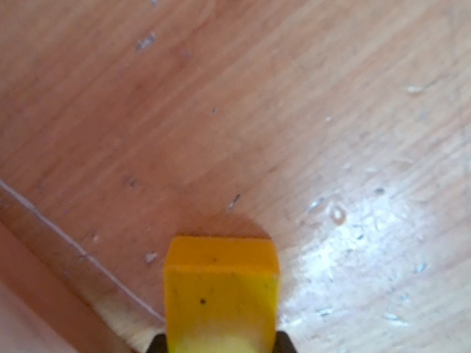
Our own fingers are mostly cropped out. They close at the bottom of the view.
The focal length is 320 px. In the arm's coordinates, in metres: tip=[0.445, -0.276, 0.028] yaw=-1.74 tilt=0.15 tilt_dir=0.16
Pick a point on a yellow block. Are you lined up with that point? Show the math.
Yellow block: pixel (221, 302)
Where the gripper would land: (222, 348)
Offset right in the picture ≈ 0.000 m
Offset up in the picture ≈ 0.023 m
Picture right, in the arm's axes = (cos(yaw), sin(yaw)) = (cos(-1.74), sin(-1.74)) = (-0.168, -0.986)
Picture up, in the arm's axes = (-sin(yaw), cos(yaw)) = (0.986, -0.168)
Move = offset right * picture right + offset up * picture up = 0.000 * (-0.168, -0.986) + 0.023 * (0.986, -0.168) = (0.023, -0.004) m
Goal = tip + move = (0.445, -0.276) + (0.023, -0.004) = (0.468, -0.280) m
Distance to move = sqrt(0.023^2 + (-0.004)^2) = 0.023 m
Lined up (within 0.02 m)? 0.023 >= 0.02, so no
